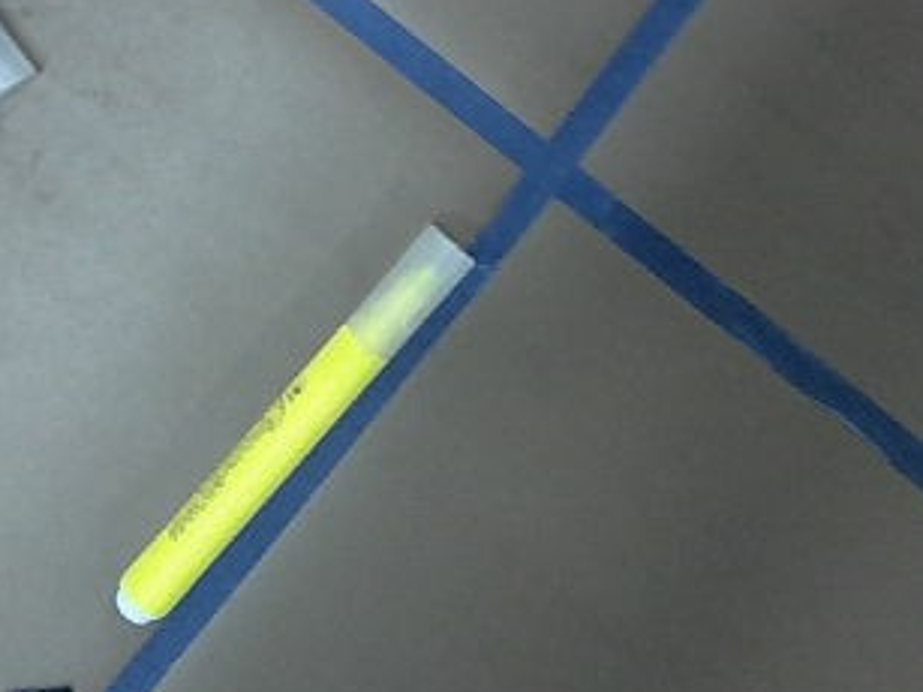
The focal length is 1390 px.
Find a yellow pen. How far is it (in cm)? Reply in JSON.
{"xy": [431, 266], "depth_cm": 33.3}
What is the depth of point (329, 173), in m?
0.330
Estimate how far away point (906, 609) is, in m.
0.345
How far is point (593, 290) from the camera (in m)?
0.333
